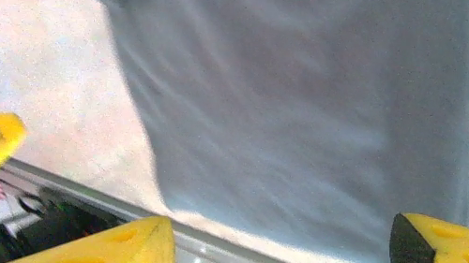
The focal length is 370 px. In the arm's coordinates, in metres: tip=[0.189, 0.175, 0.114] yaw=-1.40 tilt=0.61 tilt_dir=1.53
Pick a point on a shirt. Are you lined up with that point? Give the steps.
Shirt: pixel (299, 49)
Spot straight below the gripper: (397, 117)
Error right in the image ≈ -0.048 m
Error up in the image ≈ 0.026 m
Image right, in the arm's axes = (cos(yaw), sin(yaw)) = (cos(-1.40), sin(-1.40)) = (0.170, -0.985)
Image up, in the arm's axes = (-sin(yaw), cos(yaw)) = (0.985, 0.170)
Move = error right × image right + error up × image up = -0.048 × (0.170, -0.985) + 0.026 × (0.985, 0.170) = (0.017, 0.052) m
Goal = tip + move = (0.189, 0.175) + (0.017, 0.052) = (0.206, 0.227) m
Distance to move = √(0.017² + 0.052²) = 0.055 m
Lined up (within 0.02 m)? 0.055 ≥ 0.02, so no
